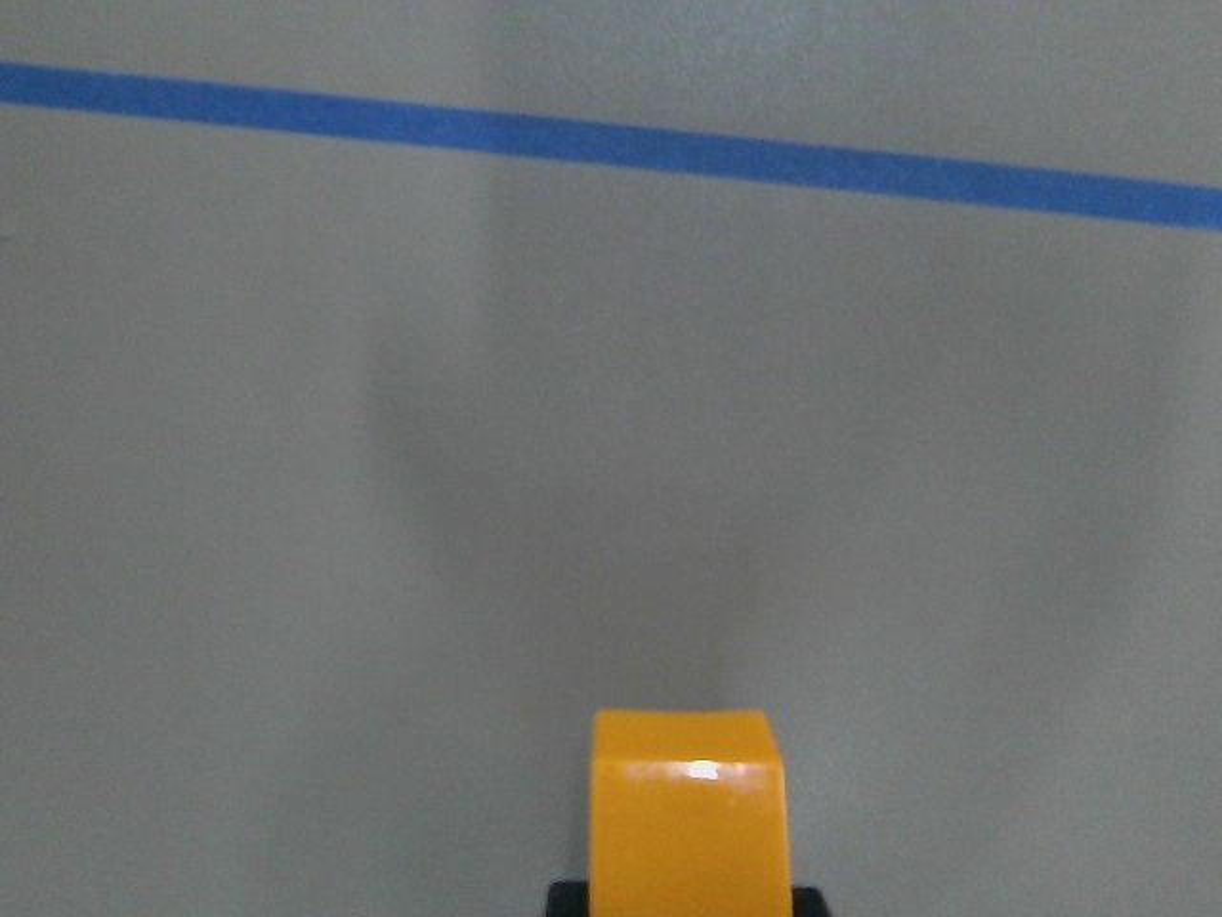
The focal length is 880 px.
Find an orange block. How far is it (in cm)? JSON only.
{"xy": [690, 839], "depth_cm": 14.8}
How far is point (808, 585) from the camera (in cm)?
22.5
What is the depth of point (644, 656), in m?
0.23
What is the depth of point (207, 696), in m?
0.23
